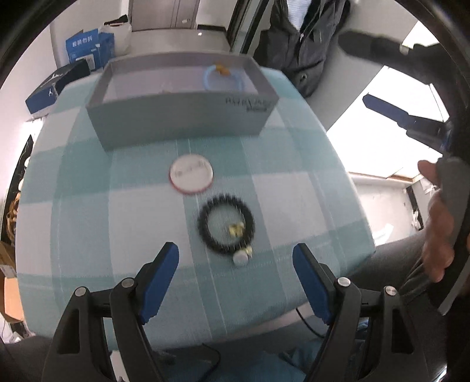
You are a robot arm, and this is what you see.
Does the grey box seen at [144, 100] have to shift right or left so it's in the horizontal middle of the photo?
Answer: Right
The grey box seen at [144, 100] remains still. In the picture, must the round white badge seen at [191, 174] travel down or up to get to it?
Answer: Up
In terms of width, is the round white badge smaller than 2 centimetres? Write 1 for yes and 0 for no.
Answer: 0
